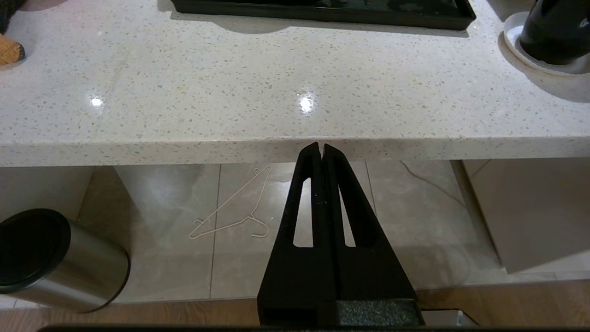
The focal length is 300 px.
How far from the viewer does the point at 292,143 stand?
11.33 inches

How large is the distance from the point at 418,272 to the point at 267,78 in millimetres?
1051

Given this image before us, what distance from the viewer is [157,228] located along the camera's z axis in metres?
1.14

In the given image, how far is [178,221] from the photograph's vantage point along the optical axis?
3.797ft

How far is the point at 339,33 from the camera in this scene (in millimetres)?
350

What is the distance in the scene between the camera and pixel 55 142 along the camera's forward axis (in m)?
0.27

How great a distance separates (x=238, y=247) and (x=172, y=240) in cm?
25.1

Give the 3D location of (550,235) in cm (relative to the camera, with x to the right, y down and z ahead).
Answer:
(74.3, 19.1, 86.6)

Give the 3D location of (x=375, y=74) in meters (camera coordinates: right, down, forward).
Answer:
(0.086, -0.103, 0.322)

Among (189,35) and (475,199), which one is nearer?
(189,35)

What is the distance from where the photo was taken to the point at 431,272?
111.6cm

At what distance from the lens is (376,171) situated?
4.214 feet

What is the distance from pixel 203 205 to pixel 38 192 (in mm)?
530

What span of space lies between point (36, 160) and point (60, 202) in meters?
0.98

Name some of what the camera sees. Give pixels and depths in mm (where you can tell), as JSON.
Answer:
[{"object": "white coaster", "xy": [516, 50], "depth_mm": 337}, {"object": "black cup", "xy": [555, 30], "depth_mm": 315}, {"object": "counter", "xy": [277, 110], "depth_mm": 297}, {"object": "black tray", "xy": [322, 11]}, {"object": "steel bin", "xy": [59, 261], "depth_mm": 779}]

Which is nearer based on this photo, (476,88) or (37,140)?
(37,140)

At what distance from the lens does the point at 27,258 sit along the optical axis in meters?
0.78
